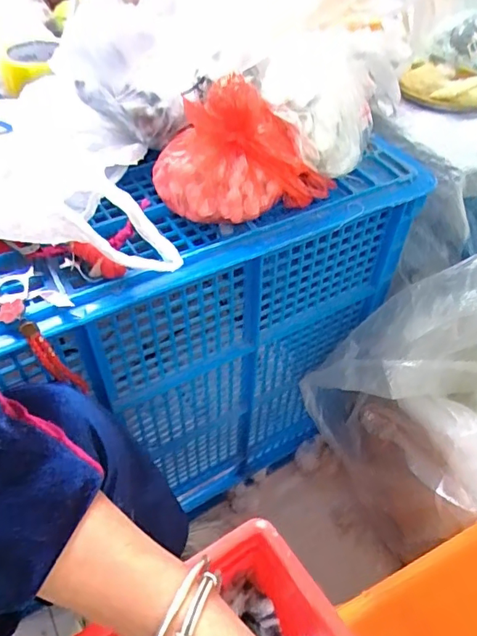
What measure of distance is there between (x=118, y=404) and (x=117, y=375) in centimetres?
4.4

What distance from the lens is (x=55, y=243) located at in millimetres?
424

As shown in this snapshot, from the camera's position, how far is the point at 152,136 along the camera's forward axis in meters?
0.510

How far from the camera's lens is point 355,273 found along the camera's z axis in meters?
0.594

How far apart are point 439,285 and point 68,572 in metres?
0.475

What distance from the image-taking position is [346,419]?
647 mm

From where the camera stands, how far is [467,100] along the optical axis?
0.625 metres

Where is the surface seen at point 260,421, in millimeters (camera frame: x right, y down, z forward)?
(33, 158, 738)

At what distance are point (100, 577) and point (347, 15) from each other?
1.766ft

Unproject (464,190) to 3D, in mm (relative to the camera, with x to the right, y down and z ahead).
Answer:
(265, -149, 568)

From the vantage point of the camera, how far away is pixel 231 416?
0.668 m

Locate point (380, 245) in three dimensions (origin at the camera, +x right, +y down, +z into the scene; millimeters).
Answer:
(170, -87, 581)

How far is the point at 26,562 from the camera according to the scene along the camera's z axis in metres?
0.273

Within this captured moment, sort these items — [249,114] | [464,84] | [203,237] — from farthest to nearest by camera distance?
[464,84], [203,237], [249,114]

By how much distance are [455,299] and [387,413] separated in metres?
0.156

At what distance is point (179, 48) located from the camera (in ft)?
1.578

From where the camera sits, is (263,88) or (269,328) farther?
(269,328)

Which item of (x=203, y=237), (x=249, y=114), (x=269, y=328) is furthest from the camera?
(x=269, y=328)

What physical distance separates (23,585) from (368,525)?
605mm

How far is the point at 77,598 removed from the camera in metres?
0.276

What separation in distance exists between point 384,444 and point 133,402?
0.984 feet

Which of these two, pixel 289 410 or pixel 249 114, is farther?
pixel 289 410

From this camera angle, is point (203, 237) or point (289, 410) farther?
point (289, 410)
